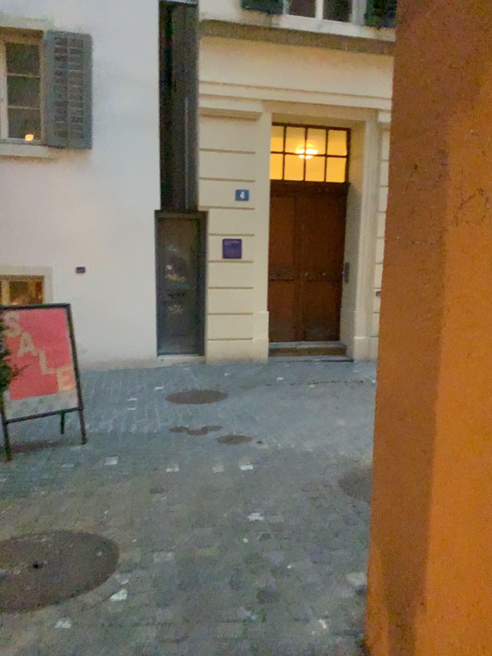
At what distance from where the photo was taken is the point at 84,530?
9.16ft

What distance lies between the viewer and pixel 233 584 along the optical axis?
229 cm

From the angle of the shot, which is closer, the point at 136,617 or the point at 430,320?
the point at 430,320

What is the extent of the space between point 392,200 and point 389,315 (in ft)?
1.13

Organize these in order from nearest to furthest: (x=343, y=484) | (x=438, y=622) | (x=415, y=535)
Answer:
1. (x=438, y=622)
2. (x=415, y=535)
3. (x=343, y=484)

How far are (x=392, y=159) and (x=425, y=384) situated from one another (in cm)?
68

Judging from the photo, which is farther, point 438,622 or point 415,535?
point 415,535

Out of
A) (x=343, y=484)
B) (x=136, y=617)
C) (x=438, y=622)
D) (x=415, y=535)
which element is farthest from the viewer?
(x=343, y=484)

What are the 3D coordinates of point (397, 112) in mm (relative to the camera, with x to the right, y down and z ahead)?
(450, -615, 1606)

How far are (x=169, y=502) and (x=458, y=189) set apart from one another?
2.50 m

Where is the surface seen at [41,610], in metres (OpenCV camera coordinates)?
(-0.79, 1.12, 2.11)

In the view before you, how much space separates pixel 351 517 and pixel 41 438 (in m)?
2.65

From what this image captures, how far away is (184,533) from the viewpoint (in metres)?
2.75

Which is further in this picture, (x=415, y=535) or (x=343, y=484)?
(x=343, y=484)

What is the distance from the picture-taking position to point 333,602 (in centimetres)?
217

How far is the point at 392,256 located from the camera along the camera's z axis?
5.34ft

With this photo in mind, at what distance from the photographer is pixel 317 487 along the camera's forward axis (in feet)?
11.0

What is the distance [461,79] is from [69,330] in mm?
3915

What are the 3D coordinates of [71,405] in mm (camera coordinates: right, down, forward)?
(-1415, 687, 4438)

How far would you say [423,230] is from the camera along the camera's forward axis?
1.44 metres

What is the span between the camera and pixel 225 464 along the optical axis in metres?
3.77

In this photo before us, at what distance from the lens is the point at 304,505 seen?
10.1 feet

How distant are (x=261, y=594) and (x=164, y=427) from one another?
259 cm
